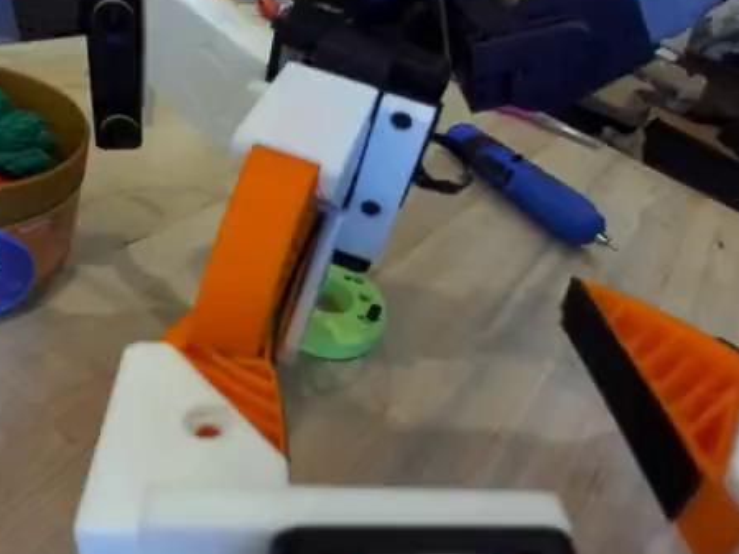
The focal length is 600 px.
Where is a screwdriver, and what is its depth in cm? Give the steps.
Location: (542, 196)
Opposite edges: (445, 133), (615, 246)
Size in the image = √((615 − 445)² + (246 − 133)²) = 204 px
True size ≈ 22.0 cm
Distance from the camera = focal length × true size ÷ size in the image = 600 × 22.0 ÷ 204 = 64.7 cm
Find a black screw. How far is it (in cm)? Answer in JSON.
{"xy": [402, 120], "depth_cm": 19.7}
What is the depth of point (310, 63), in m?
0.205
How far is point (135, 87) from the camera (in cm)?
29.8
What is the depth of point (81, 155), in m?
0.321
